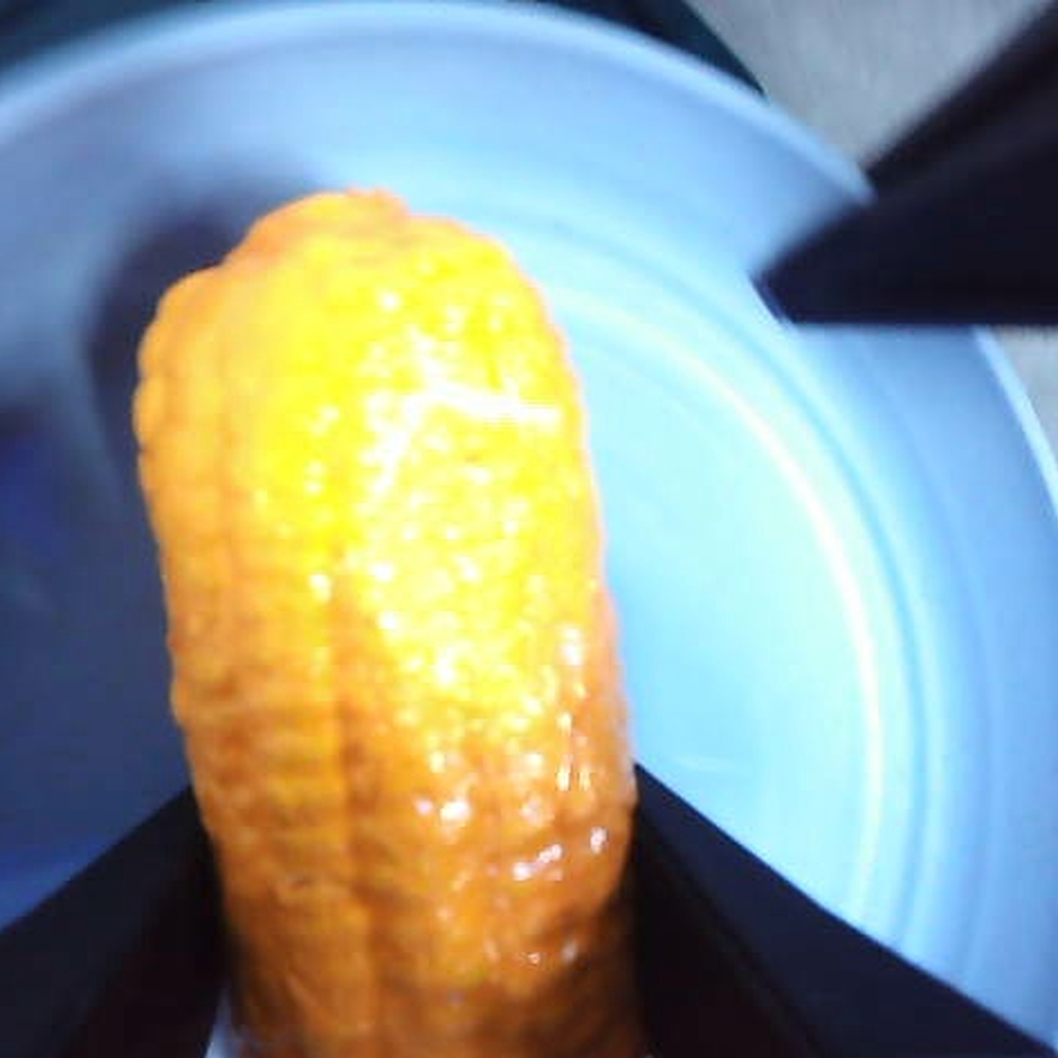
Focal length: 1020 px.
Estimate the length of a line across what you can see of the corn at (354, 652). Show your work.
Actual size: about 4.6 cm
Opposite edges: (175, 678), (615, 616)
Size in pixels = sqrt((615 - 175)^2 + (678 - 616)^2) = 444 px
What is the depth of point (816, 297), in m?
0.141
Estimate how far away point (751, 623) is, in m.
0.187
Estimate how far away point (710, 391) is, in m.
0.185
